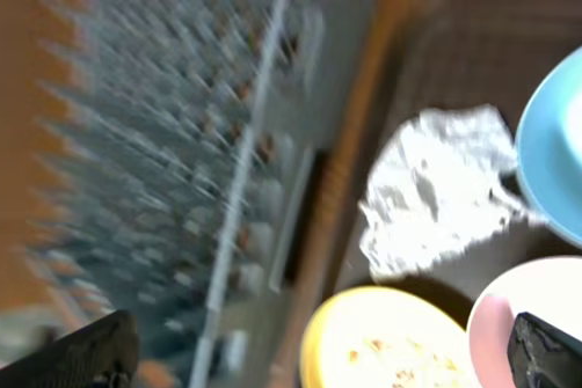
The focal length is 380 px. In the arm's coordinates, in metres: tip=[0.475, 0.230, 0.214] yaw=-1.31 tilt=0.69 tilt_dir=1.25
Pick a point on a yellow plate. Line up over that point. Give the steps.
Yellow plate: at (370, 312)
Spot straight below the gripper: (490, 237)
Gap right in the image ≈ -0.097 m
Gap up in the image ≈ -0.076 m
Image right, in the arm's axes = (cos(yaw), sin(yaw)) = (cos(-1.31), sin(-1.31)) = (0.258, -0.966)
Image up, in the arm's axes = (-sin(yaw), cos(yaw)) = (0.966, 0.258)
Move = gap right × image right + gap up × image up = -0.097 × (0.258, -0.966) + (-0.076) × (0.966, 0.258) = (-0.098, 0.074) m
Target = tip + move = (0.475, 0.230) + (-0.098, 0.074) = (0.377, 0.304) m
Distance to move = √((-0.098)² + 0.074²) = 0.123 m
Lined up to begin with (within 0.02 m)? 0.123 ≥ 0.02, so no
